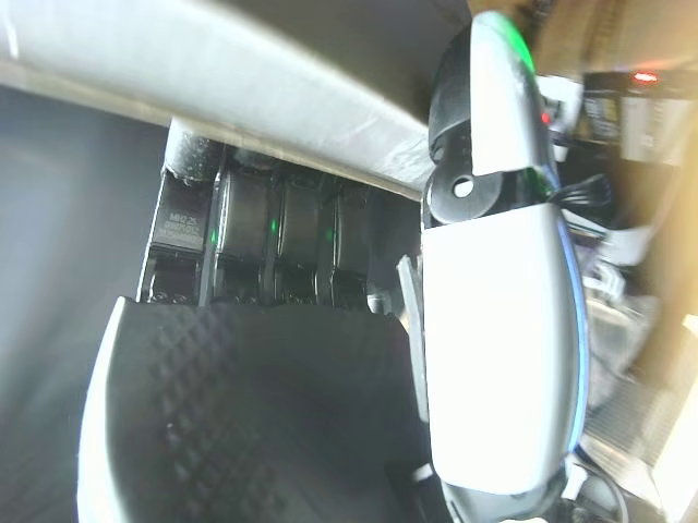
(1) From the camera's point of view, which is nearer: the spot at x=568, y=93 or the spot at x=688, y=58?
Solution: the spot at x=688, y=58
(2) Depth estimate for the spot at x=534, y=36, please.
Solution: 68.3 centimeters
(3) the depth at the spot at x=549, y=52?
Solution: 62.7 centimeters
